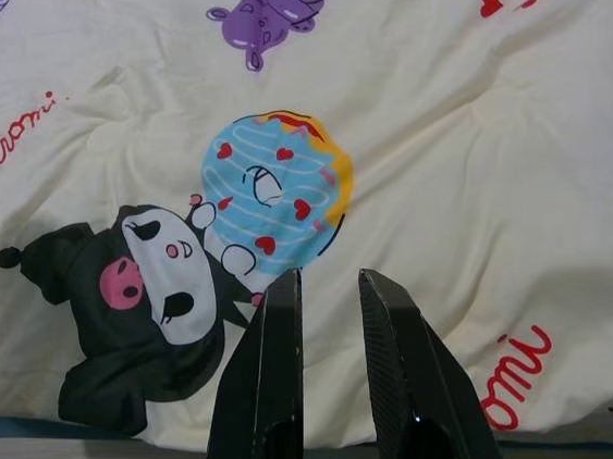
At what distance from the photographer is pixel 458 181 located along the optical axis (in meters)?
0.311

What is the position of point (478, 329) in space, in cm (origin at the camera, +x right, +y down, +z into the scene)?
(10.8, 6.3, 28.5)

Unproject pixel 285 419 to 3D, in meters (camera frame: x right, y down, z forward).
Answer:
(-0.003, 0.028, 0.066)

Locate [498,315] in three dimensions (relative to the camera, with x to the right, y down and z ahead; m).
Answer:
(0.119, 0.055, 0.283)

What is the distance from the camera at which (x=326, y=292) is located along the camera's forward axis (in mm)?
302

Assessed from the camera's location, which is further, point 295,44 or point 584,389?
point 295,44

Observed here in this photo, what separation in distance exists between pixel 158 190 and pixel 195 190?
1.28 inches

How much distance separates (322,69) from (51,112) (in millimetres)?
255

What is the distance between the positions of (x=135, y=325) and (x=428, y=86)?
288 millimetres

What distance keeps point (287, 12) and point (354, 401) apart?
344 mm

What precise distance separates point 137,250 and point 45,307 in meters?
0.086

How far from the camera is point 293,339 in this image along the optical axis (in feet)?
0.258

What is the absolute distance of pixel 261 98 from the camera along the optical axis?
38.1cm

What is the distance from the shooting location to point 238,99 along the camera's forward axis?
38.4cm

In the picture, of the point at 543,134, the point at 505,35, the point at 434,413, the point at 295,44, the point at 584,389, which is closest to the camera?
the point at 434,413

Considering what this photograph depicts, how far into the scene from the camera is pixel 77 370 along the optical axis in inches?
12.88

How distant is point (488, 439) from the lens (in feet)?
0.216

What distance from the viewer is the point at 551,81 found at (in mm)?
326

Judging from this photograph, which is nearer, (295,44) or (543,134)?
(543,134)

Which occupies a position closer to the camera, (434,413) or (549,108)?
(434,413)

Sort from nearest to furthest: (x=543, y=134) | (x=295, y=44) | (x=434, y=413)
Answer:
(x=434, y=413) < (x=543, y=134) < (x=295, y=44)

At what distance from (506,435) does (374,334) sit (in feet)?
0.785

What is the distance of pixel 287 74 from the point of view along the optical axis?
389mm
